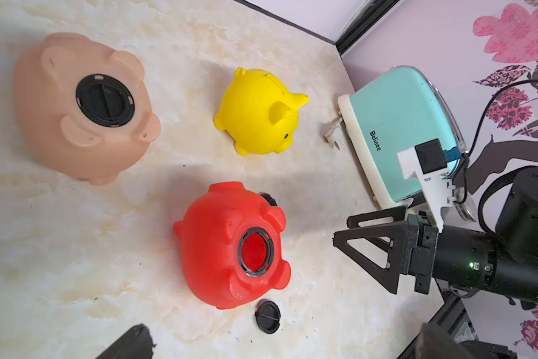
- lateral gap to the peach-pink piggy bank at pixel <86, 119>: left by 0.15 m
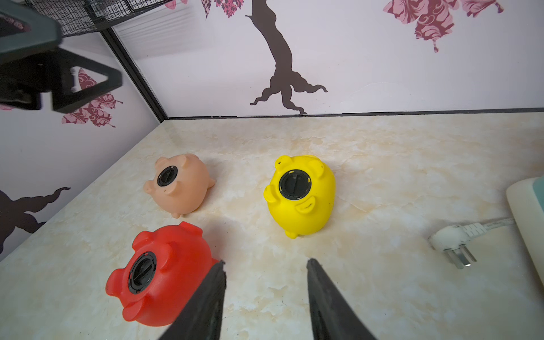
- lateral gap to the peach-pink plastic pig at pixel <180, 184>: left by 0.16 m
